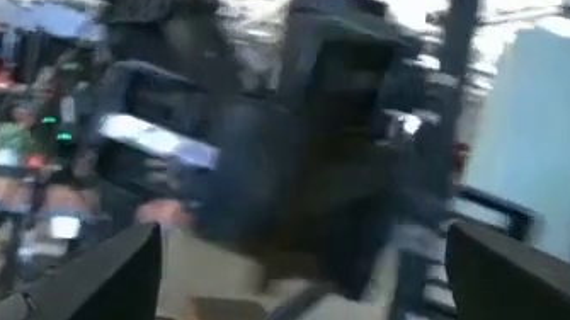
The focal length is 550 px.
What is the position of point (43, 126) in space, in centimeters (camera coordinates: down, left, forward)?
(-11.1, 80.7, 180.8)

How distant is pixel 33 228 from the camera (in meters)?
1.535

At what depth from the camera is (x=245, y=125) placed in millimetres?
248

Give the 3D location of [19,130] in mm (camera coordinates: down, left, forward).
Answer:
(-96, 857, 1743)

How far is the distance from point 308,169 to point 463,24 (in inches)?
17.65

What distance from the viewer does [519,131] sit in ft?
9.076

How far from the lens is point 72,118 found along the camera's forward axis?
178.1 cm

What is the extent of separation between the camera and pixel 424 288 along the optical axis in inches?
26.16

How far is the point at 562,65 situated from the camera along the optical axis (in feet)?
8.675

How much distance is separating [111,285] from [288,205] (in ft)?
0.530

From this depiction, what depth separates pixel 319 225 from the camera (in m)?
0.233

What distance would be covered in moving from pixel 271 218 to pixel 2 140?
5.657 ft

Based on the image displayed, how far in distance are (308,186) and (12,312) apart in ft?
0.578

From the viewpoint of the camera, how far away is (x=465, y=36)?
2.022ft

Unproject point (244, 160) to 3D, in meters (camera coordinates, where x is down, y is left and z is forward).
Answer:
(0.000, 0.018, 0.244)

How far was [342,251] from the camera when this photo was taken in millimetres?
229
